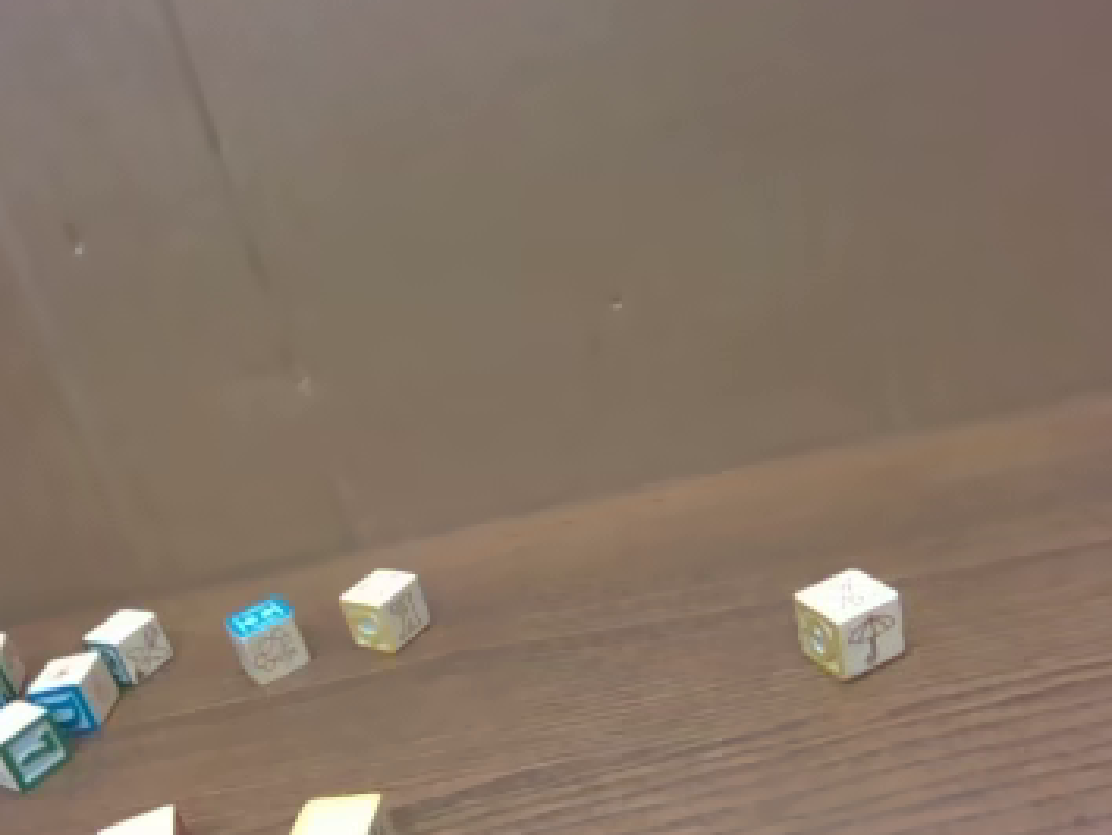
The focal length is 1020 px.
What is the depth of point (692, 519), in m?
0.57
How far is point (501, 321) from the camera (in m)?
0.59
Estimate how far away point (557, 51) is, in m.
0.52
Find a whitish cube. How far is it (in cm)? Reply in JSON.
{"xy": [384, 610], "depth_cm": 51.0}
